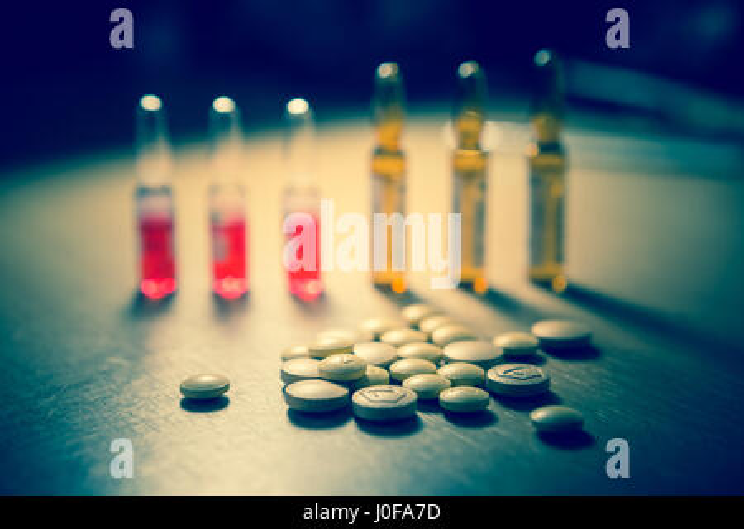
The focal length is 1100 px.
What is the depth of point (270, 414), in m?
0.187
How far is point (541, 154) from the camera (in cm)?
25.4
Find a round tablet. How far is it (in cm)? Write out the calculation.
Pixel: (316, 395)
Edges: (285, 395), (348, 397)
Size in pixels = sqrt((348 - 285)^2 + (397 - 395)^2) = 63 px
True size: about 1.1 cm
Distance = focal length * true size / size in pixels = 1100 * 1.1 / 63 = 19.2 cm
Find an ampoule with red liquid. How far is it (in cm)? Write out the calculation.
Pixel: (154, 200)
Edges: (149, 95), (157, 298)
Size in pixels = sqrt((157 - 149)^2 + (298 - 95)^2) = 203 px
True size: about 4.7 cm
Distance = focal length * true size / size in pixels = 1100 * 4.7 / 203 = 25.5 cm
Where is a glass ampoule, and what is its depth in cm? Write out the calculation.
Pixel: (548, 176)
Edges: (548, 50), (548, 285)
Size in pixels = 285 - 50 = 235 px
True size: about 5.4 cm
Distance = focal length * true size / size in pixels = 1100 * 5.4 / 235 = 25.3 cm
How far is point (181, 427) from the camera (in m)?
0.183
